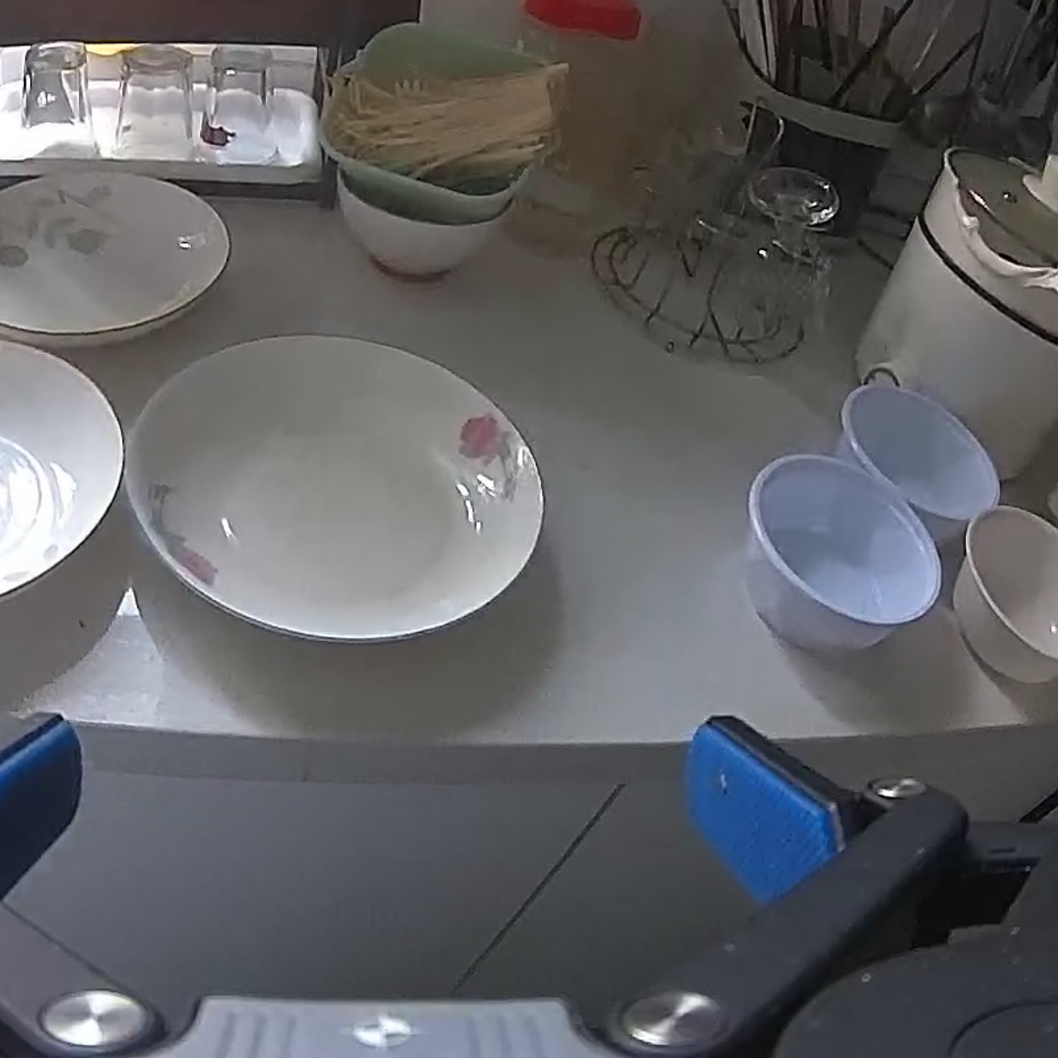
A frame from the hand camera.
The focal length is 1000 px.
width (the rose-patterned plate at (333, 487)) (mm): 201
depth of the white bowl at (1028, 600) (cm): 53.9
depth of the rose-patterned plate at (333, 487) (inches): 20.1
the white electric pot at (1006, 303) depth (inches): 21.2
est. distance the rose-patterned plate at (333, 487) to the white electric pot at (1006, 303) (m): 0.438
